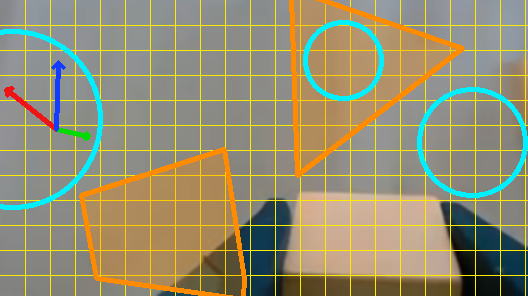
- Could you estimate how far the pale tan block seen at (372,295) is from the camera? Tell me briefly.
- The distance between the lens and the pale tan block seen at (372,295) is 8.7 centimetres.
